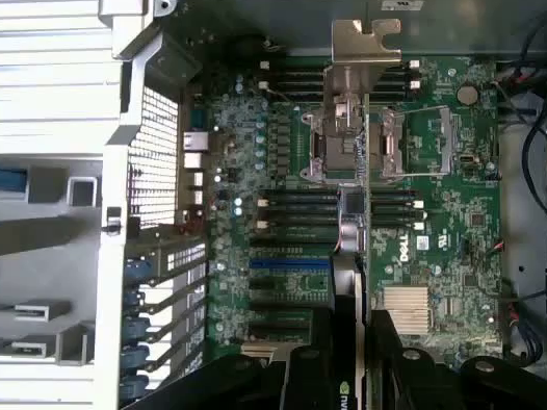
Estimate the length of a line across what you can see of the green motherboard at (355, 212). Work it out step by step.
Actual span ≈ 28.3 cm
Edges: (206, 215), (498, 210)
Span in the image = √((498 − 206)² + (215 − 210)²) = 292 px
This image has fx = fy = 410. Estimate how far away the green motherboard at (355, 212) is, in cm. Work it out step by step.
Depth = focal length × actual span / span in the image = 410 × 28.3 / 292 = 39.7 cm
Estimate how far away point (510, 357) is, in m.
0.378
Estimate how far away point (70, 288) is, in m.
0.431
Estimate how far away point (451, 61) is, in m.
0.403
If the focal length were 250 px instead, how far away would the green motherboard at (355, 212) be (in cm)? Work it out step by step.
Depth = focal length × actual span / span in the image = 250 × 28.3 / 292 = 24.2 cm
